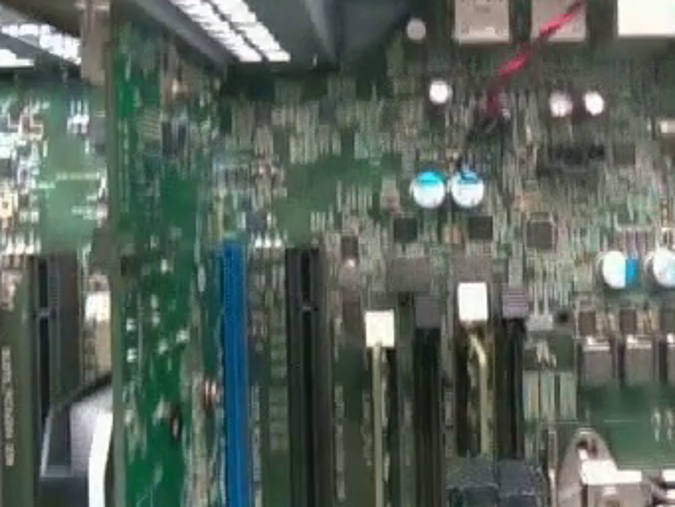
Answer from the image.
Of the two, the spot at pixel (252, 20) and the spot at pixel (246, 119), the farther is the spot at pixel (246, 119).
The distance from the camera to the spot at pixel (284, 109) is 8in.
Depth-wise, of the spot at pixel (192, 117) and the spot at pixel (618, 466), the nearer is the spot at pixel (192, 117).
